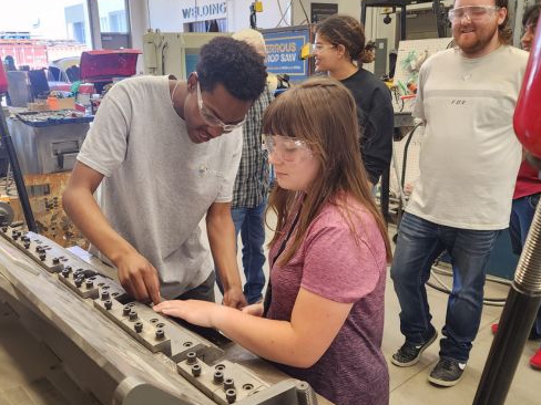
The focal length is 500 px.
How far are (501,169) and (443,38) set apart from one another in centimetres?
186

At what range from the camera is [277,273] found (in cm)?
92

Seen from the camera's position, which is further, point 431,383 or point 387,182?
point 387,182

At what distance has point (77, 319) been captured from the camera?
0.75 m

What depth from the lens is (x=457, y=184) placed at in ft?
5.88

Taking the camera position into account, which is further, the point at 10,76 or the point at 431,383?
the point at 10,76

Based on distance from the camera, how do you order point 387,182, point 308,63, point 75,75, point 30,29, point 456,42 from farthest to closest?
point 30,29 > point 75,75 > point 308,63 > point 387,182 > point 456,42

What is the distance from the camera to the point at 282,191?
109cm

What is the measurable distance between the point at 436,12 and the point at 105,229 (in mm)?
2973

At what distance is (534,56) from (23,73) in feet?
18.0

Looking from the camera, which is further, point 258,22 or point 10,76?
point 258,22

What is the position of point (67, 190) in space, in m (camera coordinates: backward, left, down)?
(-1.17, 0.47, -0.03)

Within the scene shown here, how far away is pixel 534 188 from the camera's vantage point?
1936 mm

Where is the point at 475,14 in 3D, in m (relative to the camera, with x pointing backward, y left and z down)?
(-1.65, -0.69, -0.64)

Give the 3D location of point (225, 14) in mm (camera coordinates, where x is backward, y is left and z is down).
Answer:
(-7354, 659, -2772)

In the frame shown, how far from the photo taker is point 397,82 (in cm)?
351

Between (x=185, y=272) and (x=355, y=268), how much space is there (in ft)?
2.13

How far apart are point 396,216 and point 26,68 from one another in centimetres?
460

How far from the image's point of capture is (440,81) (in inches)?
71.6

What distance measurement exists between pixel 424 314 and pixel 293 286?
4.69 feet

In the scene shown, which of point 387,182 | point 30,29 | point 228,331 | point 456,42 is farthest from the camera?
point 30,29

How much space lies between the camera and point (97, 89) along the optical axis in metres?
4.37

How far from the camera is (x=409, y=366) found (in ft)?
7.09
